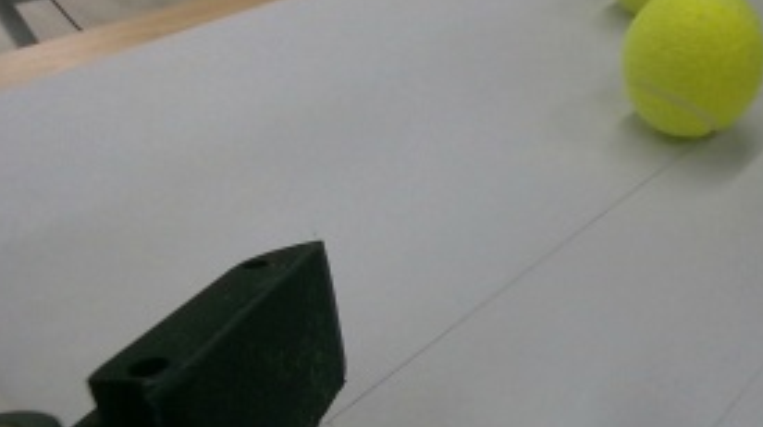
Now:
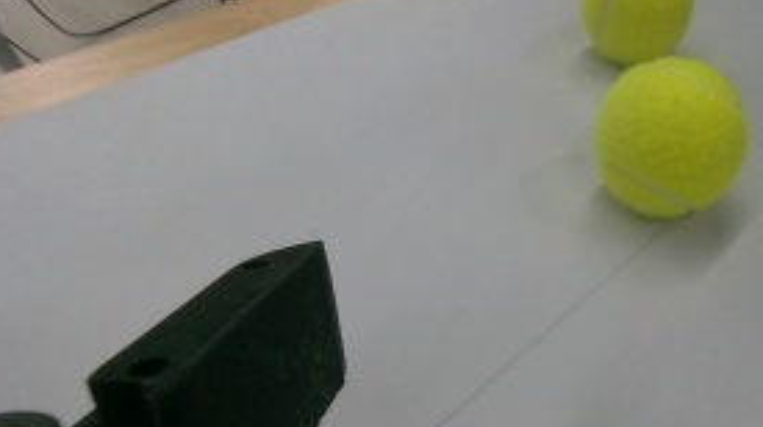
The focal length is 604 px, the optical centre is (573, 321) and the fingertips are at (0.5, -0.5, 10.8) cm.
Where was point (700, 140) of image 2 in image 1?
[723, 52]
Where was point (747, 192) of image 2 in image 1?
out of view
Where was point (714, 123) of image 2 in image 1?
[735, 36]
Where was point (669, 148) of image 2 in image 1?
[694, 59]
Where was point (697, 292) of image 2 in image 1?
[716, 205]
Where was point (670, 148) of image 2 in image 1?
[694, 60]
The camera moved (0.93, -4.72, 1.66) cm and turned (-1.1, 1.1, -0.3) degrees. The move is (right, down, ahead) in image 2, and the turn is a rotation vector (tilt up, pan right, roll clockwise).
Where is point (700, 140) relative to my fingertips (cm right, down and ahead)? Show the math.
Match in image 1: (723, 52)
Lens distortion: small
With the camera's turn undone = (723, 52) rotated by (1.1, -1.1, 0.3) degrees = (713, 40)
Parallax in y = 40 − 140 = -100 px
Pixels from centre = 40 − 321 = -281 px
Depth = (focal length × move down − pixels from centre × move ahead) ÷ parallax = (604 × (-4.72) − (-281) × 1.66) ÷ (-100) = (-2850.88 − (-466.46)) ÷ (-100) = -2384.42 ÷ (-100) = 23.8 cm
Right of the camera = (x − centre x) × depth ÷ focal length = (700 − 573) × 23.8 ÷ 604 = 5.0 cm
Down from the camera = (y − centre y) × depth ÷ focal length = (140 − 321) × 23.8 ÷ 604 = -7.1 cm
Offset = (right, down, depth) − fingertips = (5.0, -7.1, 23.8) − (0.5, -0.5, 10.8) = (4.5, -6.6, 13.0) cm
If I closed now, would that point be between the fingertips? no
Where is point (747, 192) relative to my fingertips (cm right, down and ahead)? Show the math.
Match in image 1: out of view, so can't triangulate
Depth by eye ≈ 29.7 cm
Right of the camera = (x − centre x) × depth ÷ focal length = (747 − 573) × 29.7 ÷ 604 = 8.6 cm
Down from the camera = (y − centre y) × depth ÷ focal length = (192 − 321) × 29.7 ÷ 604 = -6.3 cm
Offset = (right, down, depth) − fingertips = (8.6, -6.3, 29.7) − (0.5, -0.5, 10.8) = (8.1, -5.8, 18.9) cm
If I closed now, would that point be between the fingertips? no
